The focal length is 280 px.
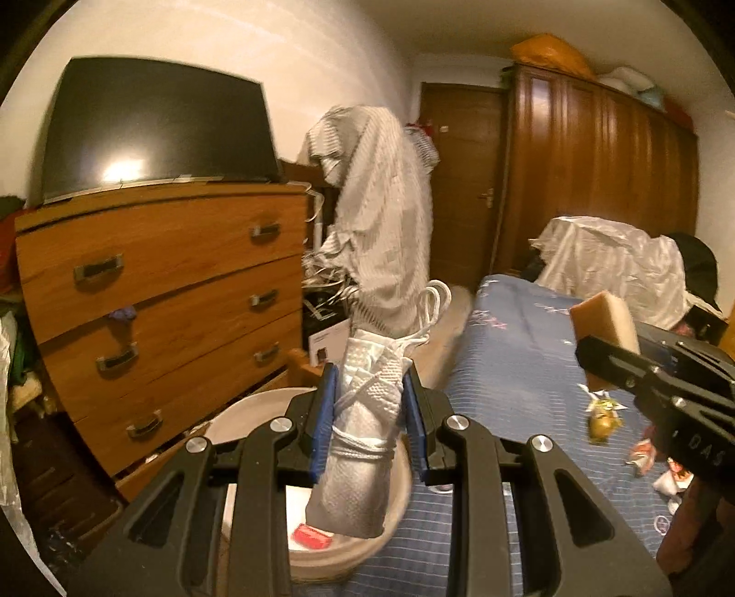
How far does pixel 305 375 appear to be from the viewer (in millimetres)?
416

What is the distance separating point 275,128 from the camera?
947mm

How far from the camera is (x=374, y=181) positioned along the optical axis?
115.6cm

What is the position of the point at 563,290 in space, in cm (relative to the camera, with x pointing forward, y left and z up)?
(127.8, -105.1, 10.2)

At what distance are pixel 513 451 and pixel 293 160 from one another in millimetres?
1319

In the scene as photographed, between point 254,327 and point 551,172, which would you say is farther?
point 551,172

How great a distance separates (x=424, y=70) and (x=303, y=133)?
1.873 meters

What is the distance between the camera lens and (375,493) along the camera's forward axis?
8.7 cm

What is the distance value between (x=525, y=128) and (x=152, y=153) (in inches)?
84.35

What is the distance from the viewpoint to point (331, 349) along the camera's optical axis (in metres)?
0.987

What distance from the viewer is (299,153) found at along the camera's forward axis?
1.126 meters

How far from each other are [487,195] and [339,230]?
1.687 metres

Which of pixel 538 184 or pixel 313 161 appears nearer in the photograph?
pixel 313 161

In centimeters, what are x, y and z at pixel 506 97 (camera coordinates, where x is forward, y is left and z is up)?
(175.5, -120.5, 187.2)

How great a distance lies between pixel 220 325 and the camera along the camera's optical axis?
56.2 centimetres

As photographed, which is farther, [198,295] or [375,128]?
[375,128]

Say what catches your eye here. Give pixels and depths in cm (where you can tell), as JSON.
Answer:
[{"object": "bed", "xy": [520, 367], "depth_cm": 50.3}, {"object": "wooden dresser", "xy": [174, 275], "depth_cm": 42.8}, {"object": "draped striped cloth", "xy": [381, 216], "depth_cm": 120.4}, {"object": "tv", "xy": [155, 129]}, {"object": "rolled white mesh bag", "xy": [362, 440]}, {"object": "white bucket", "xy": [238, 416], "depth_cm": 29.6}]

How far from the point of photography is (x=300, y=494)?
12.85 inches
